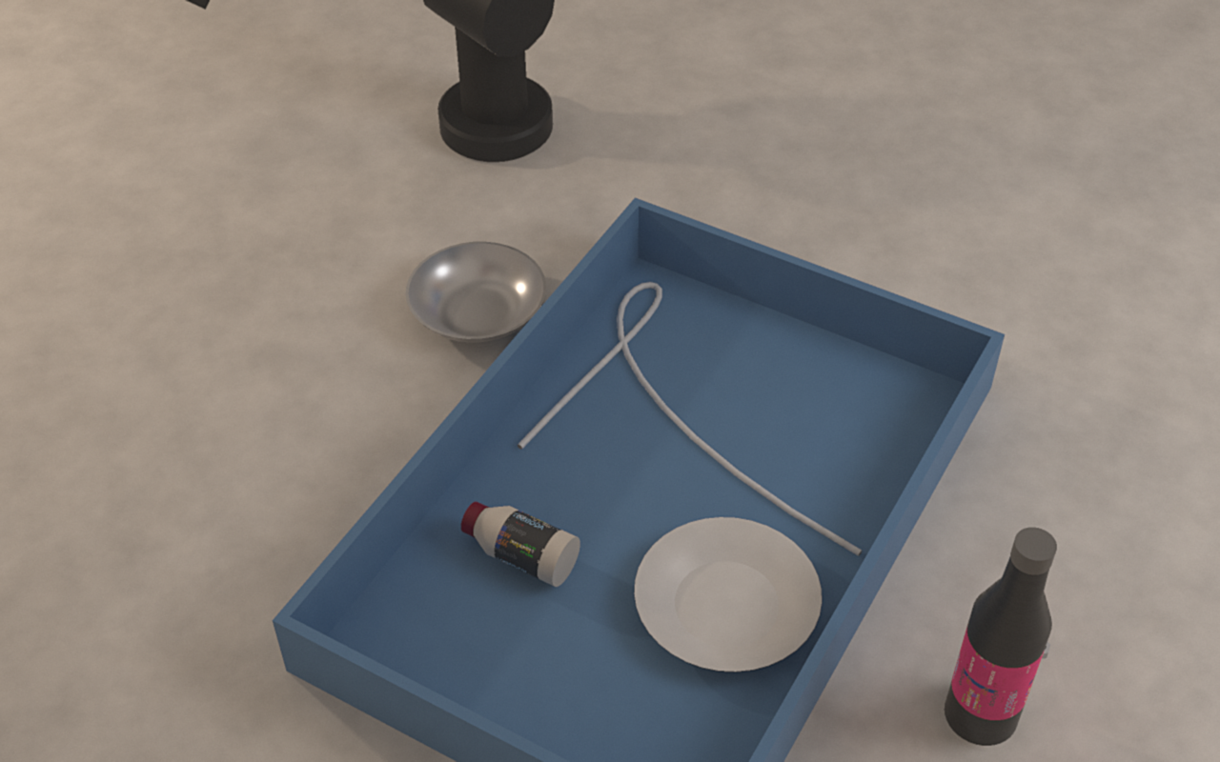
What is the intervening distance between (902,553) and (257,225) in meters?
0.780

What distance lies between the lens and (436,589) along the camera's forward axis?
1.382 metres

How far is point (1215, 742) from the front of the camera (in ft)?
4.201

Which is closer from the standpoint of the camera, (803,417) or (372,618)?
(372,618)

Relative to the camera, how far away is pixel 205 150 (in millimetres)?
1800

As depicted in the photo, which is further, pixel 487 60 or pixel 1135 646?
pixel 487 60

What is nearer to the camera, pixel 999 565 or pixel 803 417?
pixel 999 565

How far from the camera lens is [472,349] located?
1.584 meters

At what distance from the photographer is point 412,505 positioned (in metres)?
1.404

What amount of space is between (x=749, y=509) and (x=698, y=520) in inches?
2.43

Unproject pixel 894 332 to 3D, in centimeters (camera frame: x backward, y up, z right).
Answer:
(-155.0, 4.7, 27.9)

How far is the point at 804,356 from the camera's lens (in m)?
1.572

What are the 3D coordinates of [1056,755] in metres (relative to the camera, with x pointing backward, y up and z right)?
(-1.273, -0.302, 0.360)

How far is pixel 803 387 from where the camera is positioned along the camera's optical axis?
1.544m

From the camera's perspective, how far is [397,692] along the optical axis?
4.070ft

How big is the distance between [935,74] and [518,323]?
0.647 metres

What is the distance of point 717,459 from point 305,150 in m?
0.645

